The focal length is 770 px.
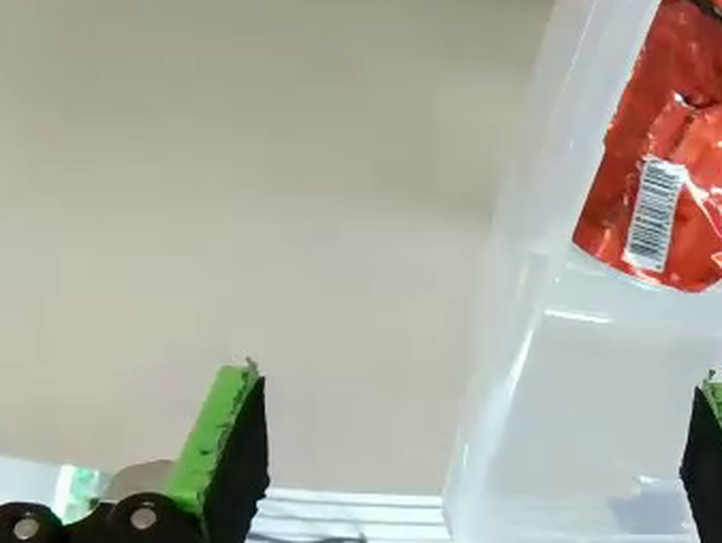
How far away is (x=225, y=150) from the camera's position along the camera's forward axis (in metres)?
0.363

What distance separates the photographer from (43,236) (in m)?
0.390

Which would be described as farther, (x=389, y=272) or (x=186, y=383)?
(x=186, y=383)

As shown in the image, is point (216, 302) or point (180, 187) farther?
point (216, 302)

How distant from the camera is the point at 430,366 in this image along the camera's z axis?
449 mm

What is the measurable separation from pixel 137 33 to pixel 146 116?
0.042 metres

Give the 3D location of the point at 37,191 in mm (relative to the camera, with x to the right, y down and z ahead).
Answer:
(-167, -38, 374)

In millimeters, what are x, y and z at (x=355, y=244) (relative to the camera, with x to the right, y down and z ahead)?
(-3, -14, 397)

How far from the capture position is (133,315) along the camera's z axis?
42.3 cm

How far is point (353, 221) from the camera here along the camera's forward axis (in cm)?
38.8

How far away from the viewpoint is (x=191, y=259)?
1.315 ft

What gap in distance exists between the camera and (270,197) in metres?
0.379

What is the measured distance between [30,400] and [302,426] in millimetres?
176

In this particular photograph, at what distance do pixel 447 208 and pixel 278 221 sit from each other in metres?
0.085

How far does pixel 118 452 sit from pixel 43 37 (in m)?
0.283

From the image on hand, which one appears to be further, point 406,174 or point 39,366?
point 39,366

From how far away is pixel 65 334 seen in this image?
43.2cm

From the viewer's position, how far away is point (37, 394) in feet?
1.517

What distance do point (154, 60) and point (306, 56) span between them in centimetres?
7.0

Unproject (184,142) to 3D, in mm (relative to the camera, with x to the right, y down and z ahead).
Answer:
(-85, -60, 360)

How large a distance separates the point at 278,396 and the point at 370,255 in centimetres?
11.8
